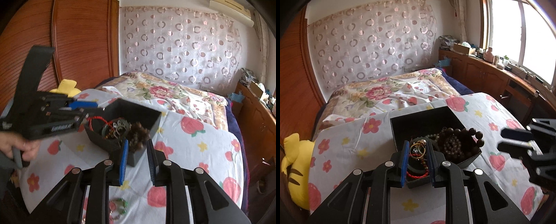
<question>Compare the depth of the black jewelry box located at column 426, row 119 and the wooden counter located at column 495, row 74; which is closer to the camera?
[a] the black jewelry box
[b] the wooden counter</question>
<answer>a</answer>
<question>How far does the spot at column 338, row 72 lie from the point of view of this shot?
[a] 54.6 inches
[b] 115.6 inches</question>
<answer>a</answer>
<question>What is the Euclidean distance between the black jewelry box located at column 426, row 119 and the wooden counter located at column 495, row 74?
[a] 10.6 inches
[b] 30.7 inches
[c] 18.1 inches
[d] 52.2 inches</question>
<answer>d</answer>
<question>Please report the distance between the lens and the spot at column 490, row 45.
[a] 47.7 inches
[b] 28.8 inches</question>
<answer>a</answer>
<question>Measured from the camera, is the spot at column 341, row 133 farther than the spot at column 430, row 70?
[a] Yes
[b] No</question>
<answer>b</answer>
<question>Along the viewing direction, how far away is the spot at column 416, row 61?
[a] 41.2 inches
[b] 73.0 inches</question>
<answer>b</answer>
<question>What's the z-distance of the spot at column 457, row 94 from the camera?
[a] 35.3 inches
[b] 16.5 inches
[c] 7.7 inches
[d] 75.5 inches</question>
<answer>a</answer>
<question>Please report the distance between the lens and the spot at column 442, row 90.
[a] 139.9 inches
[b] 36.3 inches
[c] 71.3 inches</question>
<answer>b</answer>
